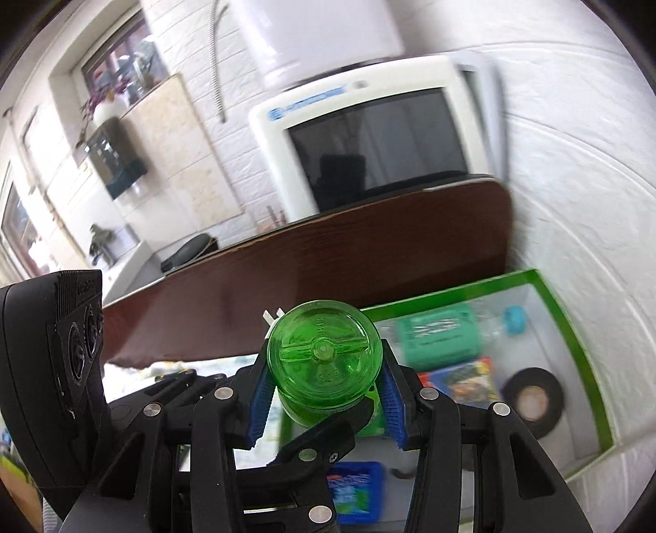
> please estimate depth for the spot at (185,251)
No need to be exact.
55 centimeters
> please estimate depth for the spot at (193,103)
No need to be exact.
48 centimeters
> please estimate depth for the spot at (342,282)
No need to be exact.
23 centimeters
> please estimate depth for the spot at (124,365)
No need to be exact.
37 centimeters
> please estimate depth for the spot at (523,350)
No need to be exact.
20 centimeters
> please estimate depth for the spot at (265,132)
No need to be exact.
19 centimeters
